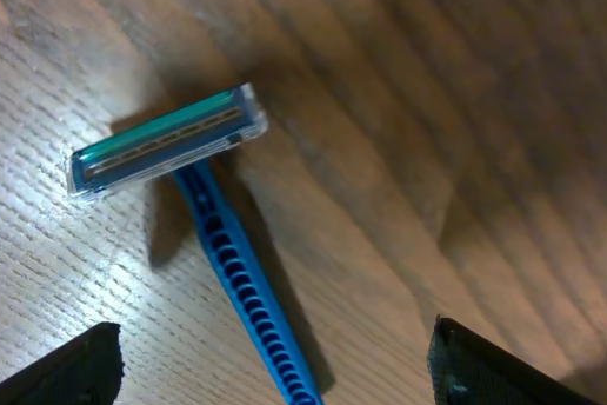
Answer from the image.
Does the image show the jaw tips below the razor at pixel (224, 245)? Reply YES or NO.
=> YES
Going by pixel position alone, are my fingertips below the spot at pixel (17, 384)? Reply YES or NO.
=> NO
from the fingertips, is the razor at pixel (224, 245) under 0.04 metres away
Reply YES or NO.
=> YES
